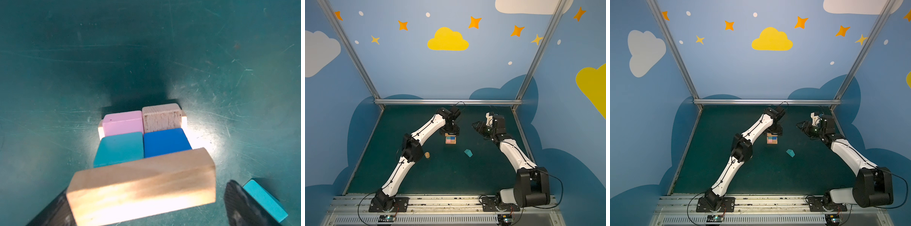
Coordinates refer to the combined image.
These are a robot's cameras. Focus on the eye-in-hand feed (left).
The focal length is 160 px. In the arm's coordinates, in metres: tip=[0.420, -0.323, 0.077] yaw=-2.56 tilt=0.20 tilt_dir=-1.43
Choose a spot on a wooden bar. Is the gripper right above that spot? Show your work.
Wooden bar: pixel (142, 186)
Going straight down, the gripper lands at: (151, 188)
Gap right in the picture ≈ -0.005 m
Gap up in the picture ≈ 0.011 m
Picture right, in the arm's axes = (cos(yaw), sin(yaw)) = (cos(-2.56), sin(-2.56)) = (-0.836, -0.549)
Picture up, in the arm's axes = (-sin(yaw), cos(yaw)) = (0.549, -0.836)
Move = gap right × picture right + gap up × picture up = -0.005 × (-0.836, -0.549) + 0.011 × (0.549, -0.836) = (0.010, -0.006) m
New position = tip + move = (0.420, -0.323) + (0.010, -0.006) = (0.430, -0.329) m
Distance to move = √(0.010² + (-0.006)²) = 0.012 m
Lined up (within 0.02 m)? 0.012 < 0.02, so yes
